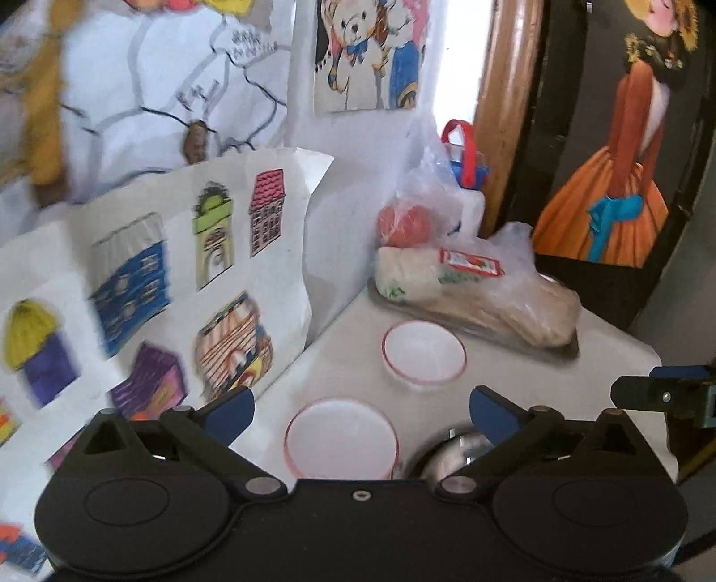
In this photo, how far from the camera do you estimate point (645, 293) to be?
101.4 cm

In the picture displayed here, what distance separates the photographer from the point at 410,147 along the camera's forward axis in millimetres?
411

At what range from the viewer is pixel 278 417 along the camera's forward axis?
292 mm

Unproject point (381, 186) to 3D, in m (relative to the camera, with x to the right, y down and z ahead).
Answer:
(0.026, -0.151, 0.397)

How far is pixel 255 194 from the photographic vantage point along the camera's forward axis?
0.683 ft

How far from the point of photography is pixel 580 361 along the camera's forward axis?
0.387 m

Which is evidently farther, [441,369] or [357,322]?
[357,322]

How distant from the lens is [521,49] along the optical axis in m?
0.335

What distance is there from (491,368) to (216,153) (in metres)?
0.349

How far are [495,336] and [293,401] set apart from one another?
0.836ft

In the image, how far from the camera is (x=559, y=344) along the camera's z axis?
374 millimetres

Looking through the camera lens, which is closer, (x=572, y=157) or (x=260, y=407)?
(x=260, y=407)

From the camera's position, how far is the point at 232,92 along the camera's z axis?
15.0 cm

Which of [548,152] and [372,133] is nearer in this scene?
[372,133]

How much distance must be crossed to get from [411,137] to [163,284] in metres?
0.374

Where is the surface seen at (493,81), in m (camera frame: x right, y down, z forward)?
(0.199, -0.341, 0.388)

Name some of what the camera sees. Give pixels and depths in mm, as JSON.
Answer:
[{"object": "white jug", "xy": [470, 210], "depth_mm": 441}]

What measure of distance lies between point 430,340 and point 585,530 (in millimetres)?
354
